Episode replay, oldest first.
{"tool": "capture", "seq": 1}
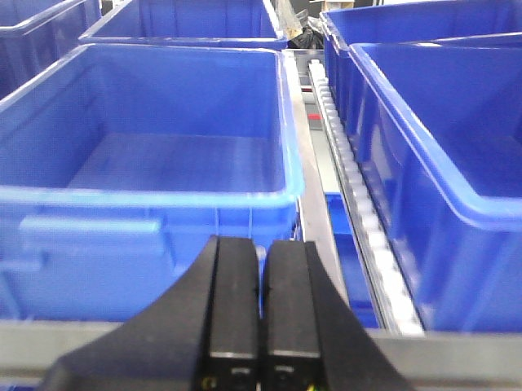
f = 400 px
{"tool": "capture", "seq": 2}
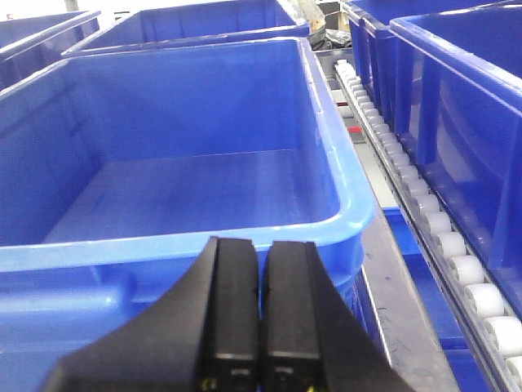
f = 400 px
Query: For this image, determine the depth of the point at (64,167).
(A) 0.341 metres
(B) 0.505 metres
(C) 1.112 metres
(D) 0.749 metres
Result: (B) 0.505 metres
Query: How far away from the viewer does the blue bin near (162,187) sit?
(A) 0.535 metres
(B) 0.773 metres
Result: (A) 0.535 metres
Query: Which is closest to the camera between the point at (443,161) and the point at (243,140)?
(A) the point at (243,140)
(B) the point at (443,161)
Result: (B) the point at (443,161)
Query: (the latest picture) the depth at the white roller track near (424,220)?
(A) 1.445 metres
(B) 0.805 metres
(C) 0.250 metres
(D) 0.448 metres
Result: (D) 0.448 metres
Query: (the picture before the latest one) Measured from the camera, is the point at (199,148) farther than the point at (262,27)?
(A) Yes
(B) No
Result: (B) No
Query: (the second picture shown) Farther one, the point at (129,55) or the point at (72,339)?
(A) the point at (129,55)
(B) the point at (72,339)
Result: (A) the point at (129,55)
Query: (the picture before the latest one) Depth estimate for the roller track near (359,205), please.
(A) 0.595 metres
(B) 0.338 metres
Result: (A) 0.595 metres
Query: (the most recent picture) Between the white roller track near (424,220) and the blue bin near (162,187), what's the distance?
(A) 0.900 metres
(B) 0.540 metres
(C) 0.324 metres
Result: (C) 0.324 metres
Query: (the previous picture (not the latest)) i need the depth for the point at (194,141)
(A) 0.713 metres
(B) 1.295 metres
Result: (A) 0.713 metres
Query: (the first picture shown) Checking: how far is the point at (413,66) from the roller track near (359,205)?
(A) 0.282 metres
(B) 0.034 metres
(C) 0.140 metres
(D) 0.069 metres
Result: (A) 0.282 metres
